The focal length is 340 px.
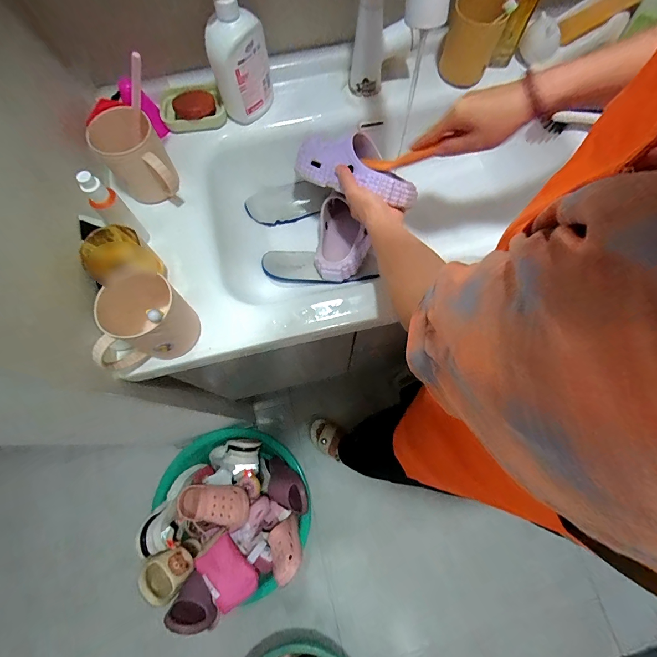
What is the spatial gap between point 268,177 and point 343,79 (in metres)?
0.203

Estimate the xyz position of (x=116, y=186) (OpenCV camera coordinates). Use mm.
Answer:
(-312, -209, 503)

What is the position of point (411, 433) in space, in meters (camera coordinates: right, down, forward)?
(0.166, 0.211, 0.688)

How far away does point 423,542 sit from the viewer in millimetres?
1277

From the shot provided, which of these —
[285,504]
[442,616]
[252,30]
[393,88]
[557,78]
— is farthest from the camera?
[442,616]

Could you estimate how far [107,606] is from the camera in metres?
1.257

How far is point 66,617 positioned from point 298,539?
3.090 ft

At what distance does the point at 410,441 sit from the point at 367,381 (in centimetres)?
36.4

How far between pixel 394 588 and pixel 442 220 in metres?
1.263

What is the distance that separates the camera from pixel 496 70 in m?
0.600

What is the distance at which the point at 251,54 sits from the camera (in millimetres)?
476

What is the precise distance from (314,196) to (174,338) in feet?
1.225

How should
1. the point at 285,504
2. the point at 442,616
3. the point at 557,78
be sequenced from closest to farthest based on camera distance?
the point at 557,78 < the point at 285,504 < the point at 442,616

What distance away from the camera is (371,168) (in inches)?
20.22

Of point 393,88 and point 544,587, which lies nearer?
point 393,88

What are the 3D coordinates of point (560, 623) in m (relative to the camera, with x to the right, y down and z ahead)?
(0.814, 1.035, 1.202)

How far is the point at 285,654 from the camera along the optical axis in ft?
3.252

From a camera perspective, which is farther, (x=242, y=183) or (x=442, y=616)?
(x=442, y=616)

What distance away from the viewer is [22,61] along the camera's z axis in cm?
44.0

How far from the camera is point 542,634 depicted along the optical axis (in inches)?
47.02

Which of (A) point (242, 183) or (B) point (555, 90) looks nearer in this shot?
(B) point (555, 90)

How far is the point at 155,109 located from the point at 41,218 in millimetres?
336

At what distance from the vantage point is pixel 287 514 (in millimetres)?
1029
